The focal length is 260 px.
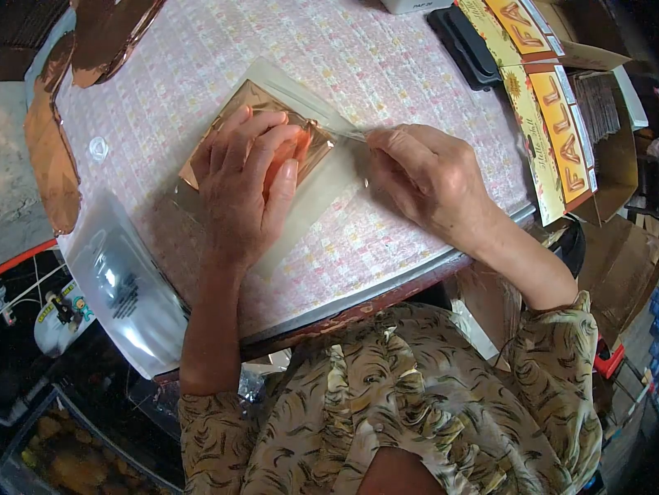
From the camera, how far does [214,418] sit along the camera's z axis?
0.22m

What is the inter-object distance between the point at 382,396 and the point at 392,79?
1.047 feet

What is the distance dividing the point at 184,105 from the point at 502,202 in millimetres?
391

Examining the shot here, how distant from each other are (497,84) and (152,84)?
42.2 cm

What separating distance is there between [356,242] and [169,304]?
27.3cm

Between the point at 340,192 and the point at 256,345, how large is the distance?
0.733 ft

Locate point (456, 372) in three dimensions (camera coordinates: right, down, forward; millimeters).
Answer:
(132, 126, 214)

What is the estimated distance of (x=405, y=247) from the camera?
274 millimetres

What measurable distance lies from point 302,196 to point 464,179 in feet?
0.53

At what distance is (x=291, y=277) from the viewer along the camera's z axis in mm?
290

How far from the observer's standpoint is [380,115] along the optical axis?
0.23 metres

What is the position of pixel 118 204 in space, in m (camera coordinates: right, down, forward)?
(-0.295, -0.062, 0.262)

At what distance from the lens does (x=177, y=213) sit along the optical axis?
0.27 m

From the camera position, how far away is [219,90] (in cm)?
22.5

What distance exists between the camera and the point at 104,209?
0.26 metres

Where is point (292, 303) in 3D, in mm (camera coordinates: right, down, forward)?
(-44, 67, 299)

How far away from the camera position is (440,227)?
18.6 cm

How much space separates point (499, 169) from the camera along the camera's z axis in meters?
0.24
